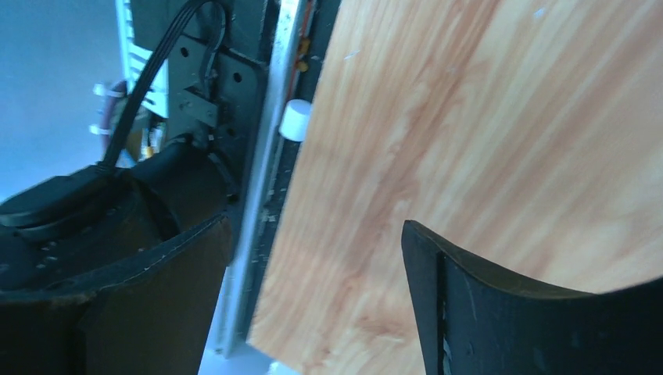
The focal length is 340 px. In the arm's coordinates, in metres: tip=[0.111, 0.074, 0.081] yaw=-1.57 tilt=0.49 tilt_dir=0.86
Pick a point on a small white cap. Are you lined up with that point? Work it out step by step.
Small white cap: at (293, 126)
Where the gripper would land: (364, 154)
Gap right in the picture ≈ -0.050 m
Gap up in the picture ≈ 0.010 m
Picture right, in the arm's axes = (cos(yaw), sin(yaw)) = (cos(-1.57), sin(-1.57)) = (0.001, -1.000)
Picture up, in the arm's axes = (-sin(yaw), cos(yaw)) = (1.000, 0.001)
Move = gap right × picture right + gap up × picture up = -0.050 × (0.001, -1.000) + 0.010 × (1.000, 0.001) = (0.010, 0.050) m
Goal = tip + move = (0.111, 0.074) + (0.010, 0.050) = (0.121, 0.124) m
Distance to move = √(0.010² + 0.050²) = 0.051 m
Lined up (within 0.02 m)? 0.051 ≥ 0.02, so no
